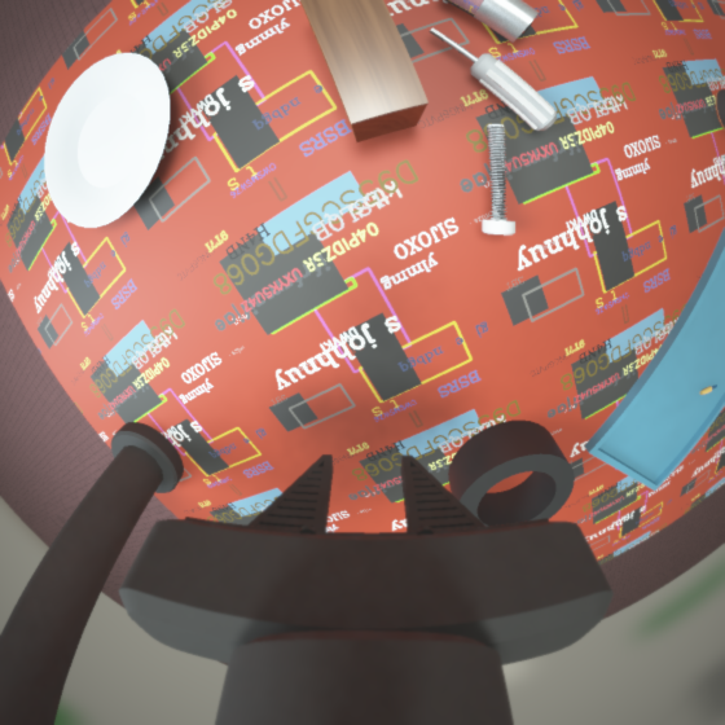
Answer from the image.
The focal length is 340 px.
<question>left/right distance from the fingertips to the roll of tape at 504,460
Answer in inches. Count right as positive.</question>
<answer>4.3</answer>
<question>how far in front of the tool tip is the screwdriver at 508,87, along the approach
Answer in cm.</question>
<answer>10.1</answer>
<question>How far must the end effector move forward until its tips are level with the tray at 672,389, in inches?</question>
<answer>4.7</answer>
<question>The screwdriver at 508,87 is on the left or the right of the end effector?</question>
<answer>right</answer>
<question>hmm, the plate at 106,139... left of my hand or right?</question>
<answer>left</answer>
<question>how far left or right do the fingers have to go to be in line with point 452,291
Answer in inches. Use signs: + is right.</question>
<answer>2.4</answer>
